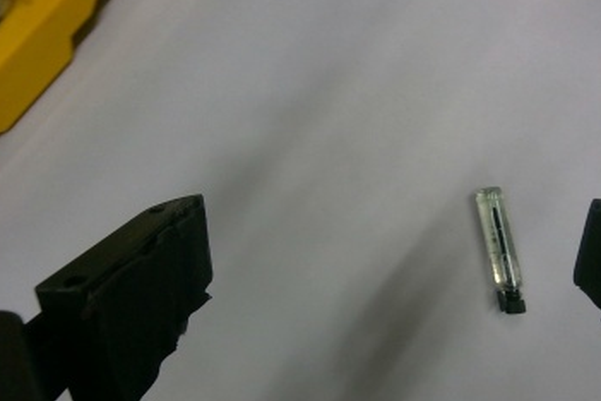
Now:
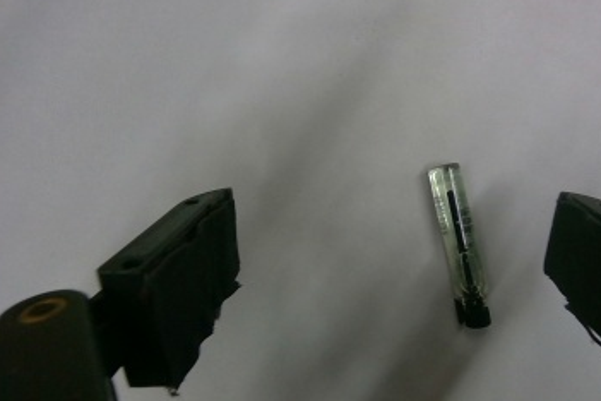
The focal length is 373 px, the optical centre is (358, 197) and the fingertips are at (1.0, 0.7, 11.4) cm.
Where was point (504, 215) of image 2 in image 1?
[540, 222]
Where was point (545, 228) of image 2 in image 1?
[578, 237]
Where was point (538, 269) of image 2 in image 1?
[568, 278]
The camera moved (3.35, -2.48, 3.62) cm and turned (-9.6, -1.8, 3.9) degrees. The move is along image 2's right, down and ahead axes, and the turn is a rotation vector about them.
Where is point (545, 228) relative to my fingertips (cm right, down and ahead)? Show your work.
Same point in image 1: (578, 237)
Lens distortion: small
Without the rotation = (578, 237) rotated by (9.6, 1.8, -3.9) degrees = (594, 159)
Parallax in y = 159 - 228 = -69 px
Pixels from centre = 159 - 197 = -38 px
Depth = (focal length * move down - pixels from centre * move ahead) / parallax = (373 * (-2.48) - (-38) * 3.62) / (-69) = (-925.04 - (-137.56)) / (-69) = -787.48 / (-69) = 11.4 cm
Right of the camera = (x - centre x) * depth / focal length = (545 - 358) * 11.4 / 373 = 5.7 cm
Down from the camera = (y - centre y) * depth / focal length = (228 - 197) * 11.4 / 373 = 0.9 cm
Offset = (right, down, depth) - fingertips = (5.7, 0.9, 11.4) - (1.0, 0.7, 11.4) = (4.7, 0.2, 0.0) cm
Between the fingers? maybe
